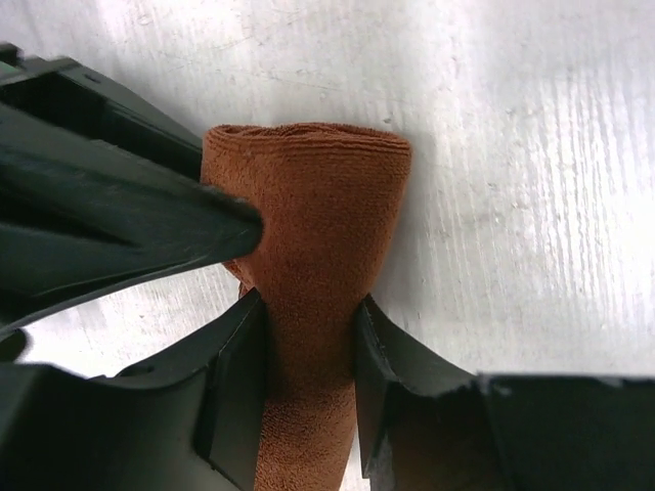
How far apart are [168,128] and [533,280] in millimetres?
146

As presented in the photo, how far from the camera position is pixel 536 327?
0.508 ft

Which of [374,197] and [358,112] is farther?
[358,112]

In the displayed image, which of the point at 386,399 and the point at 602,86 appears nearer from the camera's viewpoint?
the point at 386,399

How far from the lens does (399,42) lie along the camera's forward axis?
0.466 feet

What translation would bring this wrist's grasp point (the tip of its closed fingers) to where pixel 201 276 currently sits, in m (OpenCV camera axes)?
(-0.056, -0.004, 0.047)

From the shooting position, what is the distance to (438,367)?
77 millimetres

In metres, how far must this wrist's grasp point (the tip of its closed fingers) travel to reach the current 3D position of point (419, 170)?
0.062

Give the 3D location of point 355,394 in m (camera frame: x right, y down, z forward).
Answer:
(0.010, 0.048, 0.135)

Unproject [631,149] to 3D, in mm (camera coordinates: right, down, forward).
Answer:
(100, -33, 130)

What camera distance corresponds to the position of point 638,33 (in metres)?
0.122

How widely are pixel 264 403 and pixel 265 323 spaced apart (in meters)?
0.027

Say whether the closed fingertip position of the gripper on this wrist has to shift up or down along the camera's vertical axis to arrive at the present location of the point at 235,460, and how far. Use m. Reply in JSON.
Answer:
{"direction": "down", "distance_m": 0.033}

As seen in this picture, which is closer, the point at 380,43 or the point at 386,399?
the point at 386,399

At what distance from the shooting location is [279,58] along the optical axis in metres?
0.156

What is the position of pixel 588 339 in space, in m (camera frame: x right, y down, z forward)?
(0.100, 0.034, 0.150)

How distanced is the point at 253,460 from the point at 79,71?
14.4 cm

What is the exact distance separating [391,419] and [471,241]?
0.105 metres

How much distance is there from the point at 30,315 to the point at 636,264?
0.199m

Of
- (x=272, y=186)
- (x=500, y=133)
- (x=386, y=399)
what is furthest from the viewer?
(x=500, y=133)

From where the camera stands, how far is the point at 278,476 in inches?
5.72

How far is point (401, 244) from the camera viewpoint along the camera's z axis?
162mm

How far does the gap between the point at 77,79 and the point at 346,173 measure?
0.326 feet

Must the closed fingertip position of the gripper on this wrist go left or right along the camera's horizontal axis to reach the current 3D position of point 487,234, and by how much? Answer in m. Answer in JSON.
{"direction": "right", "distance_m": 0.066}

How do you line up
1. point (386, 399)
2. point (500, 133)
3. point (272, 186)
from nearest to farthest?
point (386, 399)
point (272, 186)
point (500, 133)

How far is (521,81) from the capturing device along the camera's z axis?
13.4cm

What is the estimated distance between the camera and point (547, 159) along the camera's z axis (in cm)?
13.8
